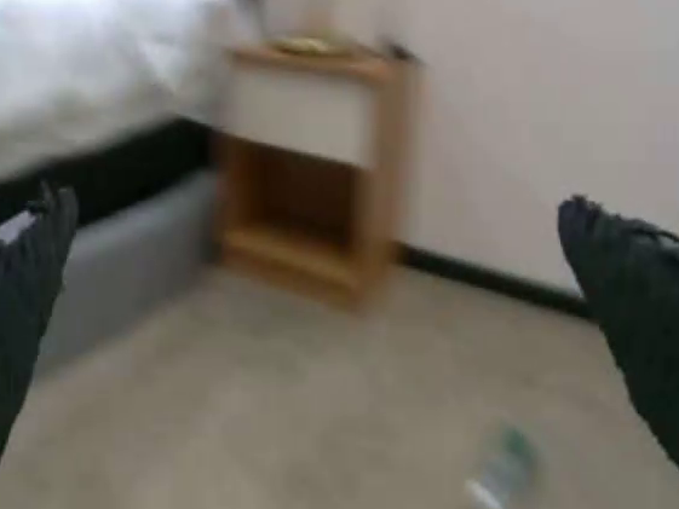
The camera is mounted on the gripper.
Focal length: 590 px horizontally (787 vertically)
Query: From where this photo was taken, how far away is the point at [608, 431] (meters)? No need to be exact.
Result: 1.2
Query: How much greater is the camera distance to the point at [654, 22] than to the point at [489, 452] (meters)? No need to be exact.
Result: 0.3
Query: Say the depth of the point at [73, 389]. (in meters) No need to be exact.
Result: 1.0
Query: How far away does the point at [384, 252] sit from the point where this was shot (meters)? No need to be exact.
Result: 1.5
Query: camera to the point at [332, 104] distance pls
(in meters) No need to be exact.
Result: 1.3
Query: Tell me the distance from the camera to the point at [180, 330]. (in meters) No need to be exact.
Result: 1.3
